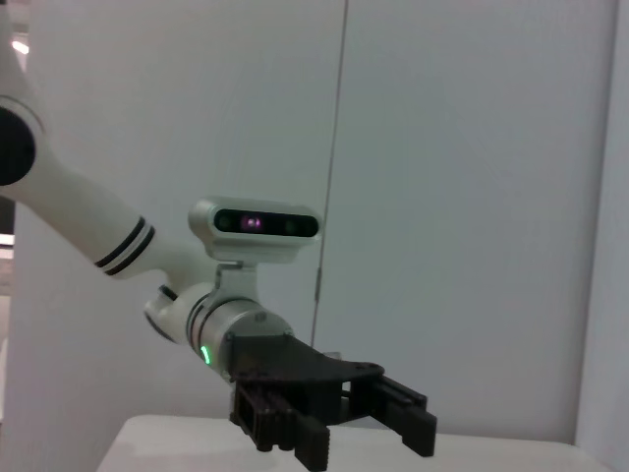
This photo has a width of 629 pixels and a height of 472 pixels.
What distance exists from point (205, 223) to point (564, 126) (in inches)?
23.48

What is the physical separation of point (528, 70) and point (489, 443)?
0.510 m

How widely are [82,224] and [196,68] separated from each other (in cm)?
37.6

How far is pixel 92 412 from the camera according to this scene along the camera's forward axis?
779 millimetres

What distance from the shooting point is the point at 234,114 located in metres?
0.771

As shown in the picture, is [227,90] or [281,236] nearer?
[281,236]

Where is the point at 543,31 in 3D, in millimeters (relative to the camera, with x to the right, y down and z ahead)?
(300, -276, 808)

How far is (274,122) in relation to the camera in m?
0.778

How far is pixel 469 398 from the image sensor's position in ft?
2.749

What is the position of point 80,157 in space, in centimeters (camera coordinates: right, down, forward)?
(-30.3, -10.0, 75.6)

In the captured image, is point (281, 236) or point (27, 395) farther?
point (27, 395)

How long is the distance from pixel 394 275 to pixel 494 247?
145 millimetres

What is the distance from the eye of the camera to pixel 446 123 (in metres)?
0.803

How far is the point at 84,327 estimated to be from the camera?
770mm

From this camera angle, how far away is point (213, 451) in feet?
2.194

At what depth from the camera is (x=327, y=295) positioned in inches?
31.68

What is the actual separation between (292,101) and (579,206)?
42.1 centimetres

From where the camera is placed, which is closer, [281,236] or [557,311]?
[281,236]

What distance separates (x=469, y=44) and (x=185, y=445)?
2.019 feet

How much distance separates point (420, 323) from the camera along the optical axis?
82.2 centimetres

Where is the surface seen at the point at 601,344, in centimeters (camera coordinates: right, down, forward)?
(37.6, 14.4, 80.4)
